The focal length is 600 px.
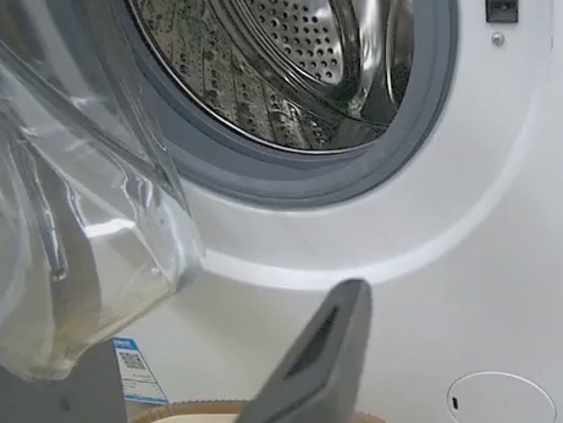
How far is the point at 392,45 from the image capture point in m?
0.822

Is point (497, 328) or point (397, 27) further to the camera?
point (397, 27)

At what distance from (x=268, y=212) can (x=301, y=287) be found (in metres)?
0.077

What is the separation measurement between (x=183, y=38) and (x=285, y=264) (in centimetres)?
27.2

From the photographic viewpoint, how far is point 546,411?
1.777 feet

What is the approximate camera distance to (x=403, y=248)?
0.530 m

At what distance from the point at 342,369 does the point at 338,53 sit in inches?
32.17

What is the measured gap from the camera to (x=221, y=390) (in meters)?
0.732

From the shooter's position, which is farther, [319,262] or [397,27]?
[397,27]

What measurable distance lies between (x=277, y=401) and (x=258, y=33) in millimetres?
781

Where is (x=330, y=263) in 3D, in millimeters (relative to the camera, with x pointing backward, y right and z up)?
(-575, 44, -48)

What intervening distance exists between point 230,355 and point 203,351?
0.031 m

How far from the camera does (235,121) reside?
27.11 inches

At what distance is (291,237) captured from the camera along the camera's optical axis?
1.914ft

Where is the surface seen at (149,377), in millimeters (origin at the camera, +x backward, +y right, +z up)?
(-777, -151, -197)

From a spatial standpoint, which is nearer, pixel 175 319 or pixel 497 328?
pixel 497 328

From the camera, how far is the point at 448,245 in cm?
49.3

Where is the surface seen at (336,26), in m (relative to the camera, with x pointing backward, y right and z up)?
(-0.851, 0.075, 0.251)

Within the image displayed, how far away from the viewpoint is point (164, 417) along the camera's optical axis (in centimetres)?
61.0

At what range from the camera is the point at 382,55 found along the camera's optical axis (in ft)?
2.784

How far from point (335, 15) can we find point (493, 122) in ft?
1.507
